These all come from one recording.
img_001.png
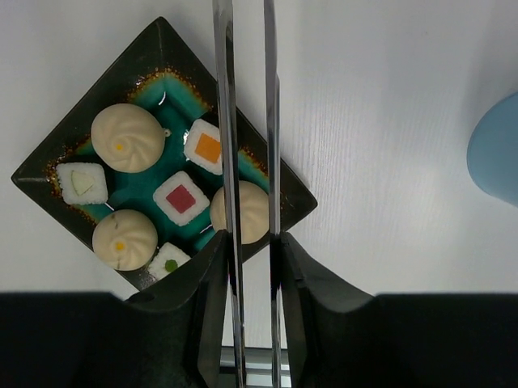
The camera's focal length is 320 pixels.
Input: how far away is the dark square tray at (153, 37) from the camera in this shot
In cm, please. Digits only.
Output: 24.4
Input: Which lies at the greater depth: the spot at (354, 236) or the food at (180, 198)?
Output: spot at (354, 236)
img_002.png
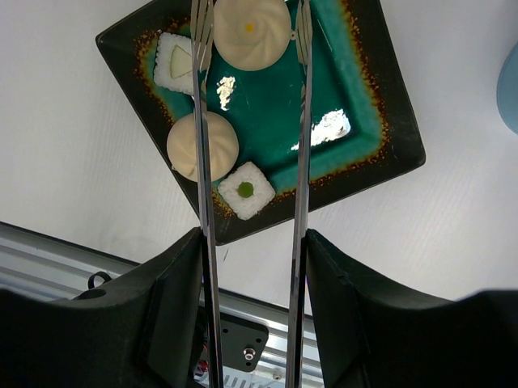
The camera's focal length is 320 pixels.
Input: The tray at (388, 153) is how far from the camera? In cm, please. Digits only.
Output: 26.8
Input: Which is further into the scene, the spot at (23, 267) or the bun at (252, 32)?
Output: spot at (23, 267)
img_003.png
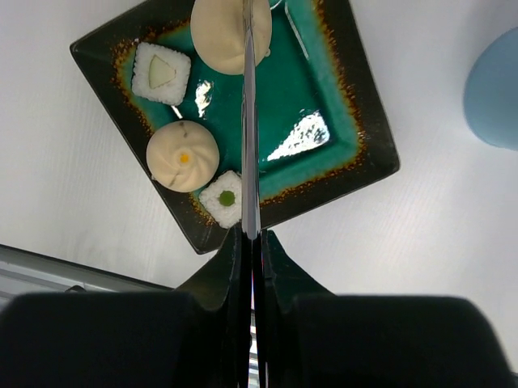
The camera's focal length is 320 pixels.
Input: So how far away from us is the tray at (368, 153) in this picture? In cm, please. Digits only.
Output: 27.6
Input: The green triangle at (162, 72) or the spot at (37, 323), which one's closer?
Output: spot at (37, 323)
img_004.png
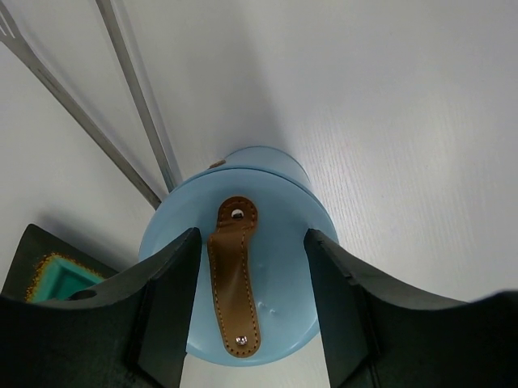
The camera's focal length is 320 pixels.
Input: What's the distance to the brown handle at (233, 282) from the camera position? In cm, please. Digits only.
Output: 15.0
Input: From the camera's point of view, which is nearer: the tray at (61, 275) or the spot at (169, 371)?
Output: spot at (169, 371)
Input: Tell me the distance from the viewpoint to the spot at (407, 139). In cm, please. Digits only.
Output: 29.2
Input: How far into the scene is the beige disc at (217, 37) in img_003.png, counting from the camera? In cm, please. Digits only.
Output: 20.4
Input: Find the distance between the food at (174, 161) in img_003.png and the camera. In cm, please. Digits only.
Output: 24.5
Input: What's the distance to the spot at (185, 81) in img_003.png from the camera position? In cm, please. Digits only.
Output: 24.1
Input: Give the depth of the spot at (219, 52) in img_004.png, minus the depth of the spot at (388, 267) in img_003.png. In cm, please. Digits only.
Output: -5.4
